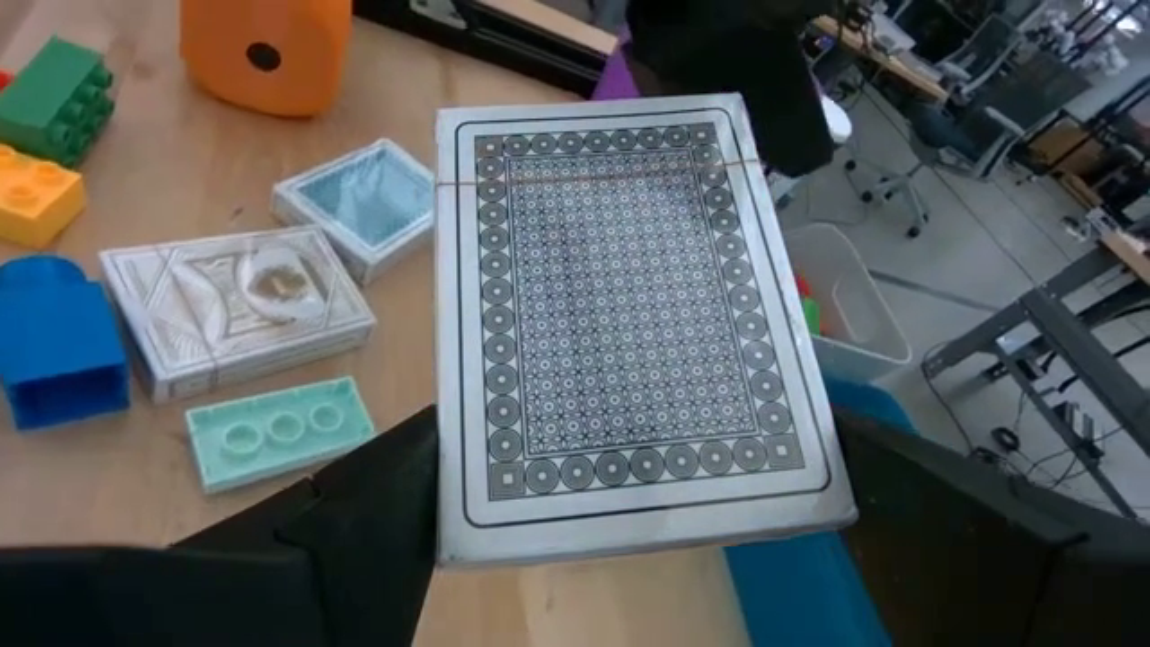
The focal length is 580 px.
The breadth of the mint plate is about 33 millimetres.
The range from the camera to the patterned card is 104 millimetres.
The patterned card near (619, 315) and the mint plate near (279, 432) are 181 millimetres apart.
